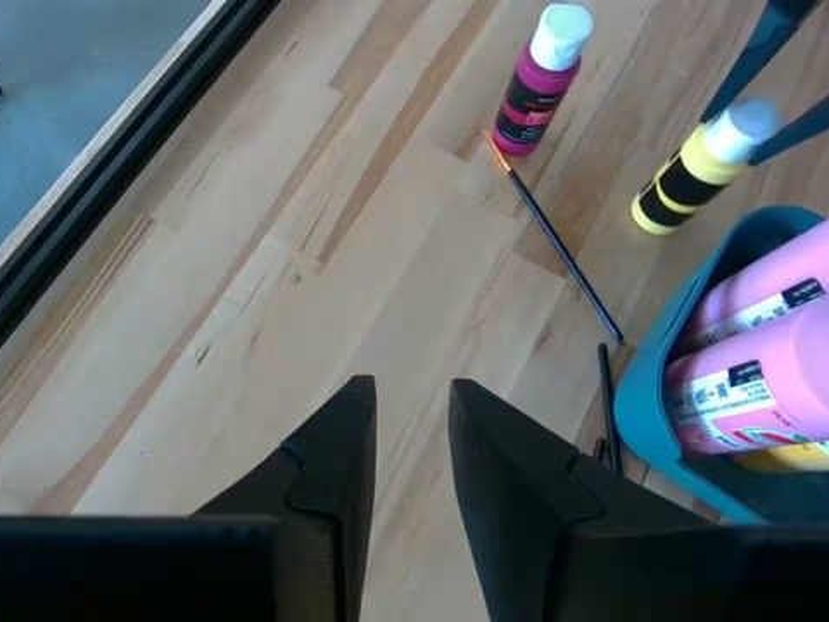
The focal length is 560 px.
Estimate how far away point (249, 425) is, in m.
0.32
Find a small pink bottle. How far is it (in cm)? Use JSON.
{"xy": [803, 380], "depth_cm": 19.4}
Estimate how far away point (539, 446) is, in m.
0.07
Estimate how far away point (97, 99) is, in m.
1.40
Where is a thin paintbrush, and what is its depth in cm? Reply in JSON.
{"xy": [512, 173], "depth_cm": 36.8}
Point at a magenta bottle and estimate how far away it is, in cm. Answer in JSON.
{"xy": [546, 68], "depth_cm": 30.3}
